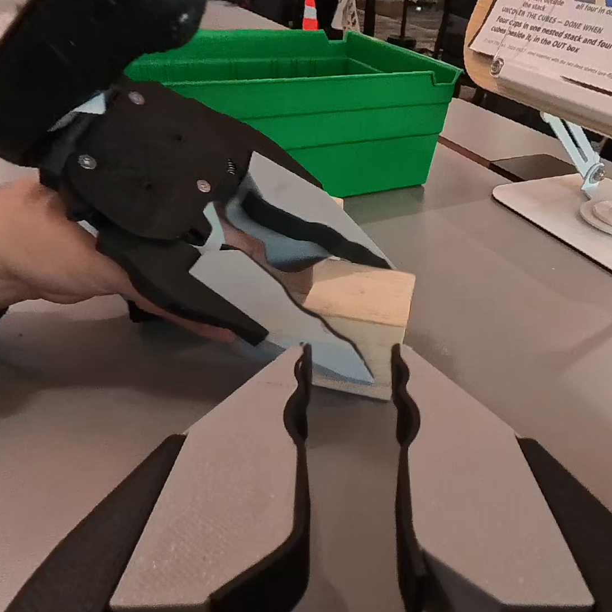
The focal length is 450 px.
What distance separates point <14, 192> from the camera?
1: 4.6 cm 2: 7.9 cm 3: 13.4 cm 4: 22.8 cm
4

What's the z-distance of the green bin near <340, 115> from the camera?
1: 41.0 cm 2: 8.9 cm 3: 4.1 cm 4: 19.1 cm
1

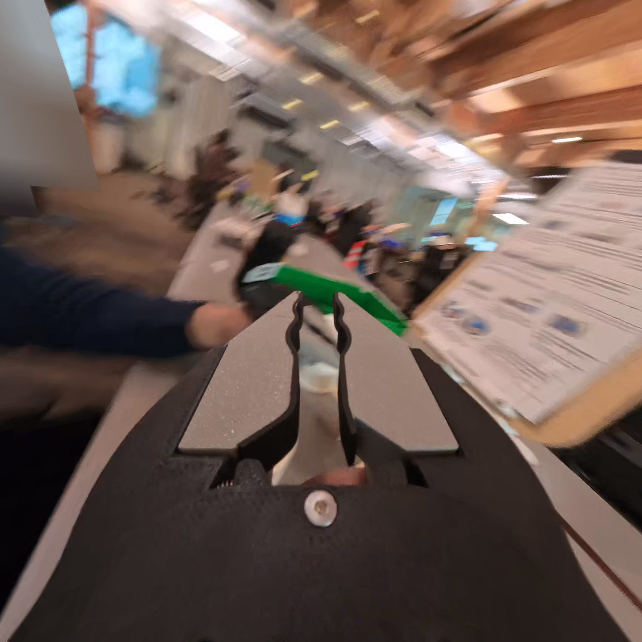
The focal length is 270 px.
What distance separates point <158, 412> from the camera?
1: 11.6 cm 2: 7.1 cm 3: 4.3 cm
2

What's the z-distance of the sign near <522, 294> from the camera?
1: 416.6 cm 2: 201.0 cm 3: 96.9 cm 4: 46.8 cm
4

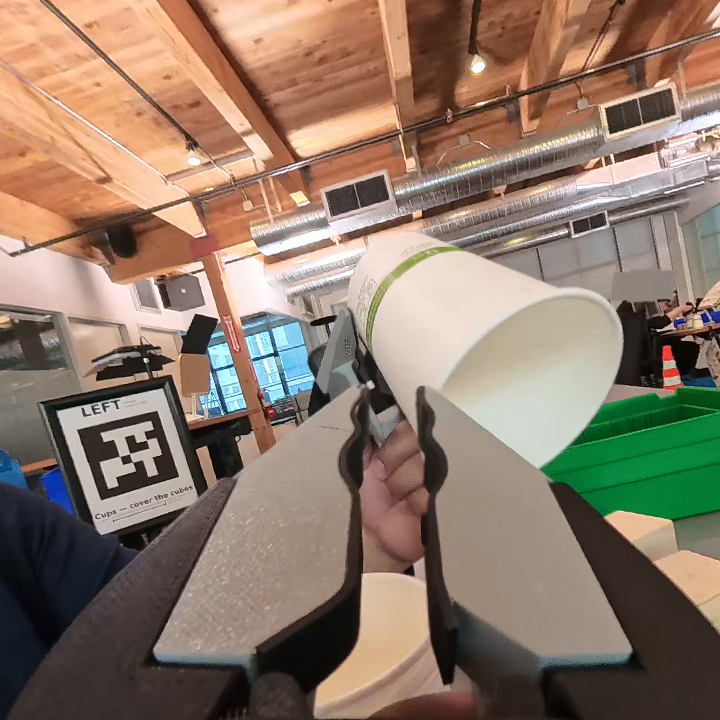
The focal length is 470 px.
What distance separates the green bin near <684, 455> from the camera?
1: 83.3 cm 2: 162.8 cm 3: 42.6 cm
3

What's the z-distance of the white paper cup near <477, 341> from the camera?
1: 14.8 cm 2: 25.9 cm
1

